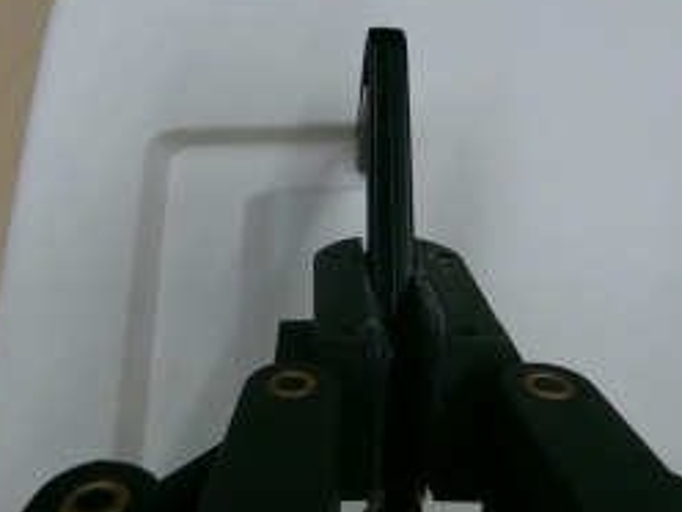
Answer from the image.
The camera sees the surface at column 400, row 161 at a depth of 11 centimeters.
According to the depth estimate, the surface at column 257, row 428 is 7 centimeters from the camera.
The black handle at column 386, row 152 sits 11 centimeters from the camera.
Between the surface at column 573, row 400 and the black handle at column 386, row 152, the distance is 5 centimeters.
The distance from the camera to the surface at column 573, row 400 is 7 centimeters.
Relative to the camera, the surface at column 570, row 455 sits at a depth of 6 centimeters.
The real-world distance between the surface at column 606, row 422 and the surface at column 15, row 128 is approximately 40 centimeters.
